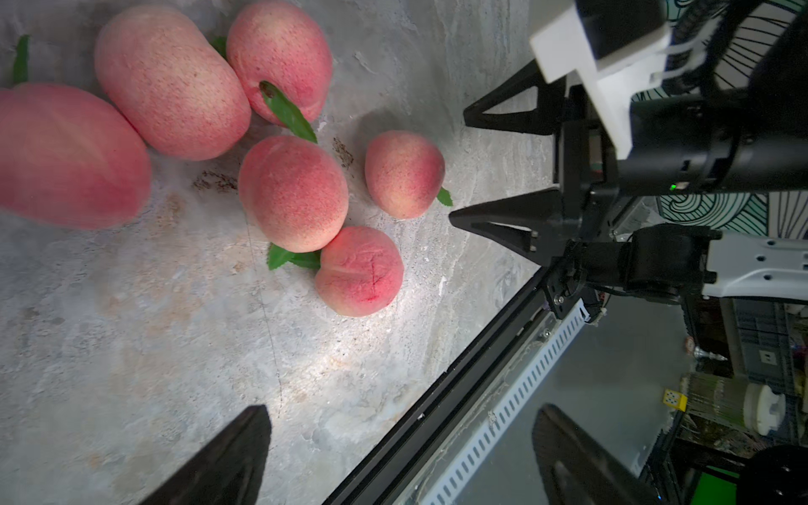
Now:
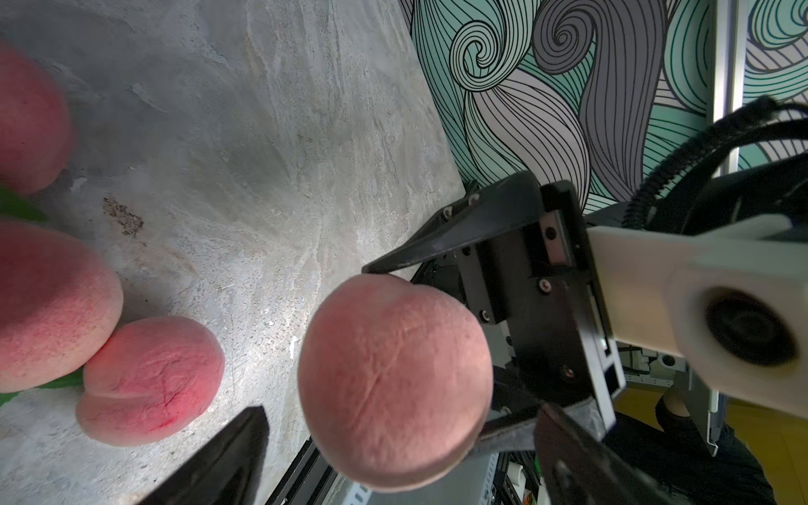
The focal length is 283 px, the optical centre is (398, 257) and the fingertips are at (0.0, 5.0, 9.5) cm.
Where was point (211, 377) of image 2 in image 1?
[399, 276]
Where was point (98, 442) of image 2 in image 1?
[317, 312]
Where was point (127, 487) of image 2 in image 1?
[329, 351]
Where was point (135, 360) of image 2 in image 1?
[356, 248]
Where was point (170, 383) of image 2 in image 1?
[376, 269]
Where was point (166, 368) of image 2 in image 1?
[374, 258]
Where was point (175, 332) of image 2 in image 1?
[378, 236]
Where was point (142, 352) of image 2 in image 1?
[360, 243]
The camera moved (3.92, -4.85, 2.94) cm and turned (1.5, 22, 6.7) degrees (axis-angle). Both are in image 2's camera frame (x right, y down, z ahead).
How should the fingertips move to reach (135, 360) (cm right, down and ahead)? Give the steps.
Match in image 1: (356, 248)
Lens distortion: small
Without the rotation = (356, 248) rotated by (-1.5, -22, -6.7) degrees = (232, 267)
Disparity in x = 232 - 135 = 97 px
Pixels from centre = 232 - 398 = -166 px
Depth = (focal length * move right - pixels from centre * move ahead) / disparity = (283 * 3.92 - (-166) * 2.94) / 97 = (1109.36 - (-488.04)) / 97 = 1597.4 / 97 = 16.5 cm
Right of the camera ~ -15.4 cm
Down from the camera ~ 5.6 cm
Offset = (right, down, depth) - fingertips = (-15.4, 5.6, 16.5) - (0.0, 5.0, 9.5) = (-15.4, 0.6, 7.0) cm
Between the fingers? no
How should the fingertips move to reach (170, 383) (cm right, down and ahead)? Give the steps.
Match in image 1: (376, 269)
Lens distortion: small, but non-square pixels can throw off triangulation
Depth ~ 16.8 cm
Right of the camera ~ -13.6 cm
Down from the camera ~ 7.0 cm
Offset = (right, down, depth) - fingertips = (-13.6, 7.0, 16.8) - (0.0, 5.0, 9.5) = (-13.6, 2.0, 7.3) cm
Between the fingers? no
